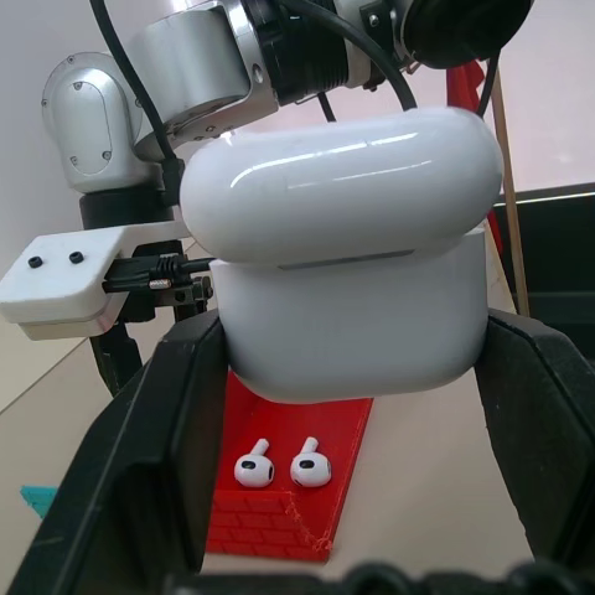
will need to grip the earbud at (309, 465), how wide is it
Give it in millimetres. 16mm.
Tell me the distance between the camera and the earbud at (309, 465). Give it in millimetres. 215mm.
